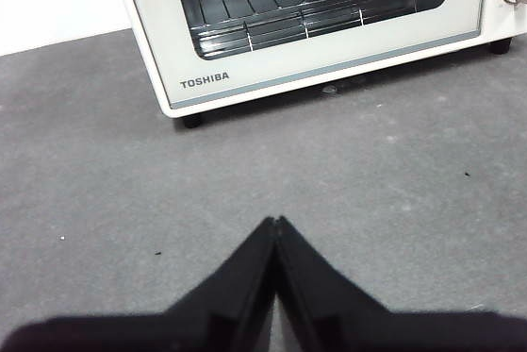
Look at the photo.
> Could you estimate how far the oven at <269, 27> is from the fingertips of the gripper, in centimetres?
about 26cm
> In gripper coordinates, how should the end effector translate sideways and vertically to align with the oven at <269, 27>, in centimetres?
left: 1cm and up: 4cm
